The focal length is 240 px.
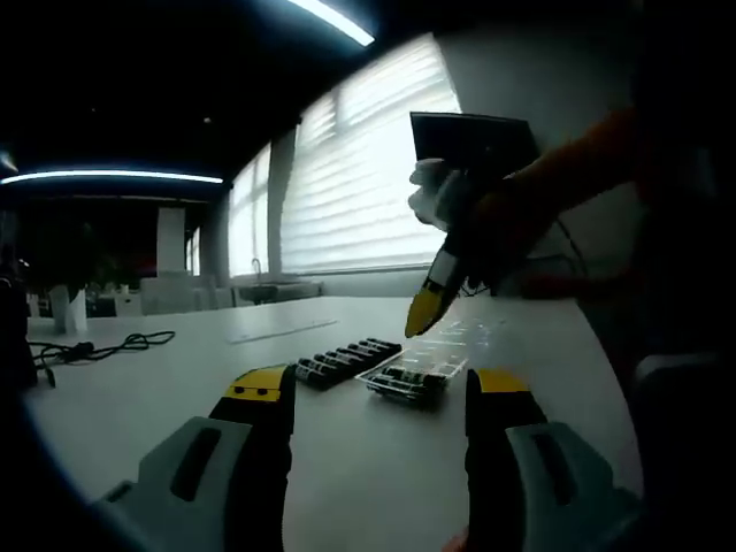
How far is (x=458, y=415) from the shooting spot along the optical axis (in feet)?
0.587

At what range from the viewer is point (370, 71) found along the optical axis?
1386 mm

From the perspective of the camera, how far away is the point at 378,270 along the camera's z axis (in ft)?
4.907

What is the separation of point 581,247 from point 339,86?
6.809 feet

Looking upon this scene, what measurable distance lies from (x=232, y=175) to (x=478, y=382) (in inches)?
168.15

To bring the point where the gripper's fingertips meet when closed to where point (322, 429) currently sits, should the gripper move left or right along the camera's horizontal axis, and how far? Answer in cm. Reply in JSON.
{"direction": "left", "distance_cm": 4.6}

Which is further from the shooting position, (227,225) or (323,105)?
(227,225)

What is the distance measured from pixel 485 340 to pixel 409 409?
0.222 meters

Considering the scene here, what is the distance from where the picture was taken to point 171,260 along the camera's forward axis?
11.594ft

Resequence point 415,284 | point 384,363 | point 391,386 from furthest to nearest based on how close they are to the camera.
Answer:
point 415,284 > point 384,363 > point 391,386

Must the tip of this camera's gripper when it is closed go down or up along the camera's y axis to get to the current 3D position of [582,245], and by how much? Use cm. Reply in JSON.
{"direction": "up", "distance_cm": 16.4}

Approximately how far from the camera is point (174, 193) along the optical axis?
2.995 metres

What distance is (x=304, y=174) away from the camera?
1.956 meters

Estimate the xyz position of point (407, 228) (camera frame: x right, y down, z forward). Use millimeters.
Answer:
(185, -259, 1351)

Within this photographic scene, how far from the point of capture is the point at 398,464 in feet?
0.430

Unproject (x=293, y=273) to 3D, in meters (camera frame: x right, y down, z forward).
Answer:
(-0.740, -0.009, 2.134)

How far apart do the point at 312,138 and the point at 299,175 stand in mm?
359

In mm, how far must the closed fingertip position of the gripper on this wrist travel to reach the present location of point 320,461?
102

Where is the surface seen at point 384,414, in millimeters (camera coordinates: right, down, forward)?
(9, 136, 207)

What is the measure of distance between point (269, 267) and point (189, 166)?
92.32 inches

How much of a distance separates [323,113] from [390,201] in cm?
116.5

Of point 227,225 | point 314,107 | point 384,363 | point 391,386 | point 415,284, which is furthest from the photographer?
point 227,225

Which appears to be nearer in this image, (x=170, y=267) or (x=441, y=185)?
(x=441, y=185)

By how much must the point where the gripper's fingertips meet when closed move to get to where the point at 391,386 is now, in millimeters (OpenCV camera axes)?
(19, 60, 95)

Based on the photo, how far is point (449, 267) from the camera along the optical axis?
227 mm

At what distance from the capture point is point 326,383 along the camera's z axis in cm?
28.3
